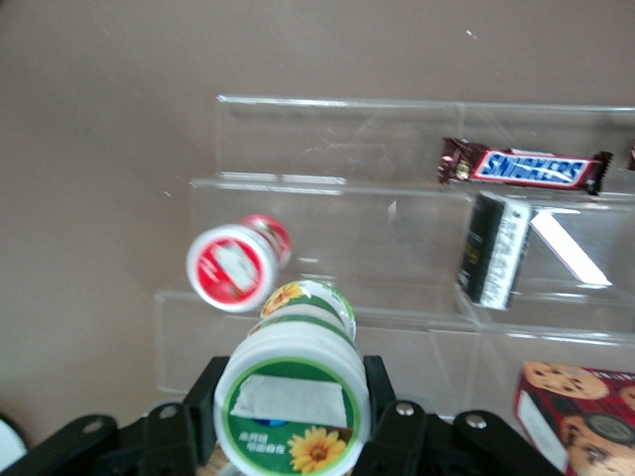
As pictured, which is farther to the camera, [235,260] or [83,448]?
[235,260]

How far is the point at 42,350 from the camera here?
47.1cm

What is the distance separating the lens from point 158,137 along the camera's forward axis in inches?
16.08

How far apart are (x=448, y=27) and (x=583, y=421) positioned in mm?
341

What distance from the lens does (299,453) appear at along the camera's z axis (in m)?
0.127

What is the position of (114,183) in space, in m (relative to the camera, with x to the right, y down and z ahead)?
(-0.231, -0.061, 0.423)

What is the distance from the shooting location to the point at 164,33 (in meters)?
0.388

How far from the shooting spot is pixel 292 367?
123mm

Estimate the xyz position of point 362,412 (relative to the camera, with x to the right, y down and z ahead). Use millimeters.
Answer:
(13, 57, 124)

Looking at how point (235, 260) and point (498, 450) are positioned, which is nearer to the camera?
point (498, 450)

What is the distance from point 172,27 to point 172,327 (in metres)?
0.303

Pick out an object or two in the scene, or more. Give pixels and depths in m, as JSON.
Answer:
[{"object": "green lid", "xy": [291, 401], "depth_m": 0.124}]

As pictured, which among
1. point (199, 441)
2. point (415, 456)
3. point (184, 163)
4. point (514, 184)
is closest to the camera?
point (415, 456)

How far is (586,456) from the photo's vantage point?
184mm

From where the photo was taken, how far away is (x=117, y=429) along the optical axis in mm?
104

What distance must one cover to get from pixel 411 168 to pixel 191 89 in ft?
0.790

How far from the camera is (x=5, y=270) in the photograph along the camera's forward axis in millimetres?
455

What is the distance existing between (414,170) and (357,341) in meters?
0.187
